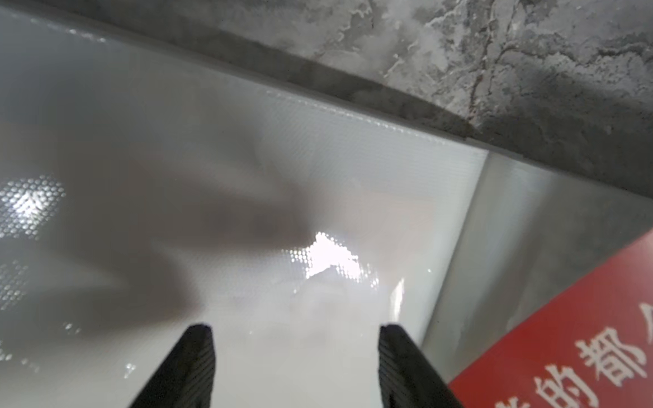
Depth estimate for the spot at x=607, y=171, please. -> about 8.0in
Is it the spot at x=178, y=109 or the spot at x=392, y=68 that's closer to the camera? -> the spot at x=178, y=109
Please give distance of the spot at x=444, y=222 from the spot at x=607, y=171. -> about 4.8in
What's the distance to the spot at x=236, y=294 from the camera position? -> about 4.5in
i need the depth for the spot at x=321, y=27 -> about 4.2in
